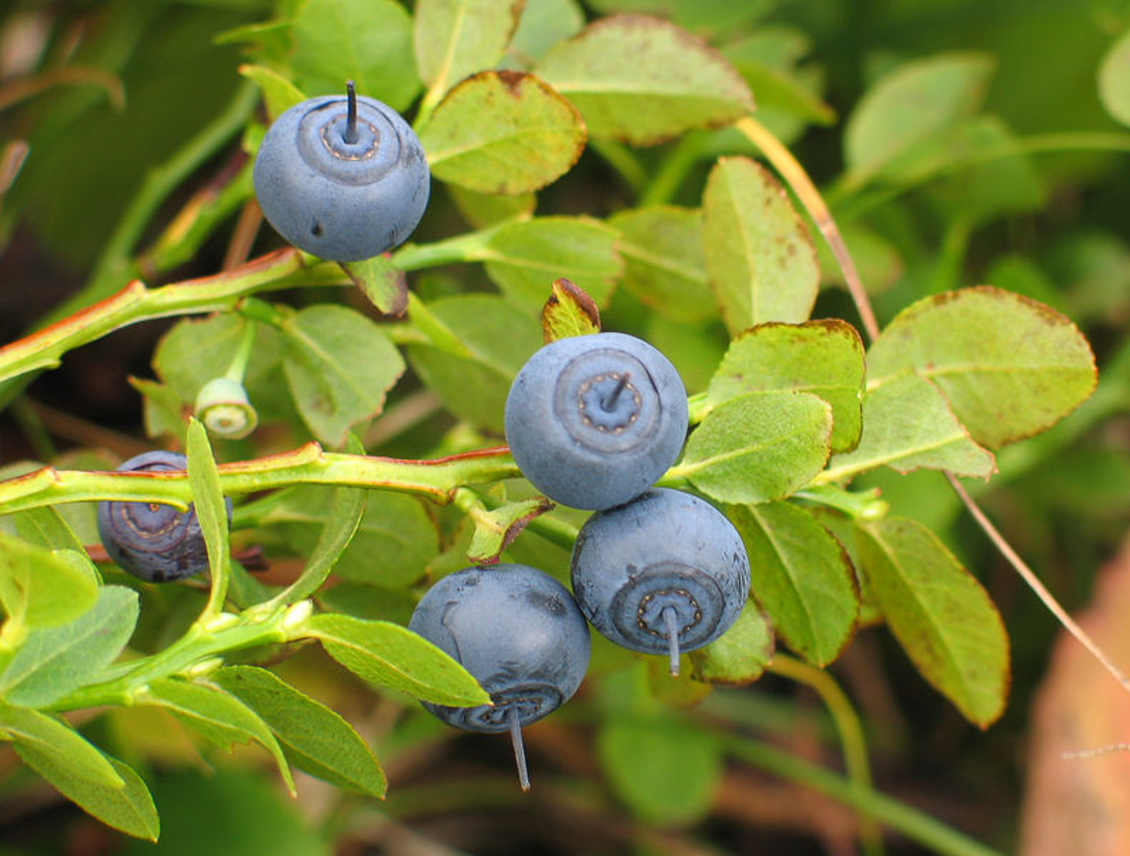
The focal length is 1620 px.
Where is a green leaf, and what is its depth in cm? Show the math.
Location: (990, 361)
Edges: (885, 333), (1093, 387)
Apparent size = √((1093 - 885)² + (387 - 333)²) = 215 px
Actual size ≈ 1.1 cm
Depth = focal length × actual size / apparent size = 1620 × 1.1 / 215 = 8.3 cm
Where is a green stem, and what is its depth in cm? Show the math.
Location: (181, 658)
Edges: (53, 709), (287, 612)
Apparent size = √((287 - 53)² + (709 - 612)²) = 253 px
Actual size ≈ 1.1 cm
Depth = focal length × actual size / apparent size = 1620 × 1.1 / 253 = 7.0 cm
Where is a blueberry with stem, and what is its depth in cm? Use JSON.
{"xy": [508, 646], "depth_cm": 6.9}
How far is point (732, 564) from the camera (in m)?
0.07
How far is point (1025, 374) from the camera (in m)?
0.08
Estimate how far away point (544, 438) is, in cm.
6.7
